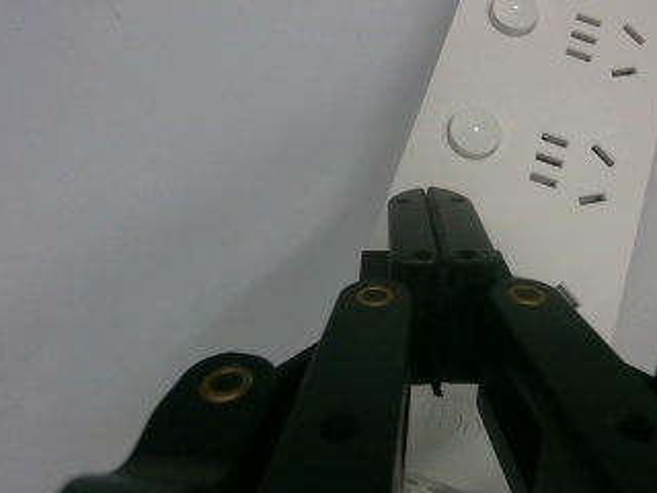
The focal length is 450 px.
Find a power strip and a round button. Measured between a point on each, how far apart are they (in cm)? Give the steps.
Power strip: at (536, 128), depth ≈ 12.9 cm
Round button: at (475, 128), depth ≈ 12.6 cm
Offset in the image plane ≈ 1.8 cm
Depth offset = 12.9 - 12.6 = 0.3 cm
Total distance = √(offset in the image plane² + depth offset²) = √(1.8² + 0.3²) = 1.8 cm
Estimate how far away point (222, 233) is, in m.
0.146
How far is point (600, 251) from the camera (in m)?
0.121
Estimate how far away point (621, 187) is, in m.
0.126
